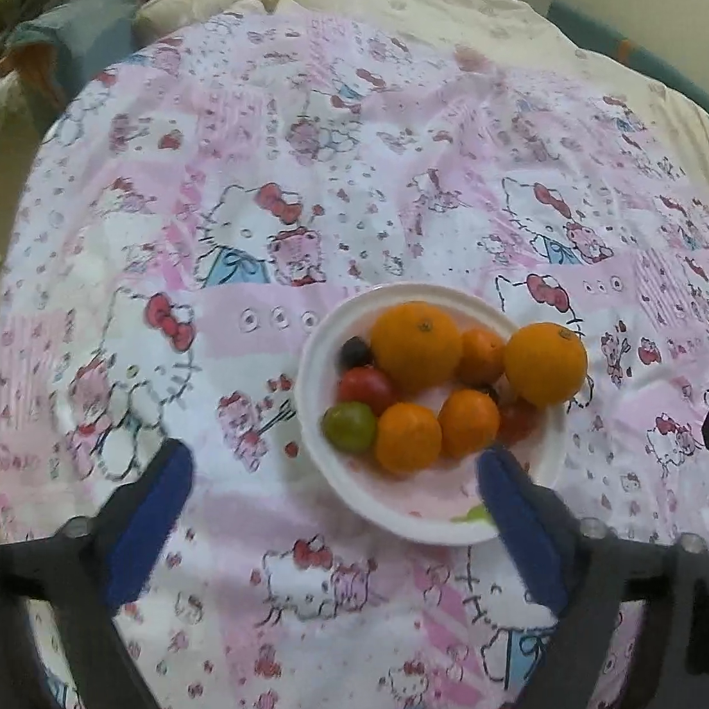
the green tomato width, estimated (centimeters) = 3
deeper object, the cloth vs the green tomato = cloth
